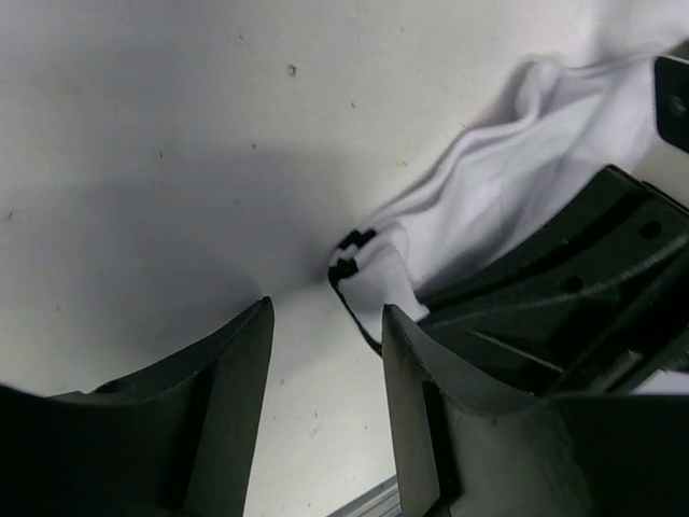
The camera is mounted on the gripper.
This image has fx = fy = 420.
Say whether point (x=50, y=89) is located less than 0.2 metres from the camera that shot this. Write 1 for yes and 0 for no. 1
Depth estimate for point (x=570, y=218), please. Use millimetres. Around 181 millimetres
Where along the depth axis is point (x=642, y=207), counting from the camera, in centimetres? Around 15.8 centimetres
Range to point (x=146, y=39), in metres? Around 0.090 metres
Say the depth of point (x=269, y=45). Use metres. Around 0.107 metres
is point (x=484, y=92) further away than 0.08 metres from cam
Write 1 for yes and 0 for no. 1
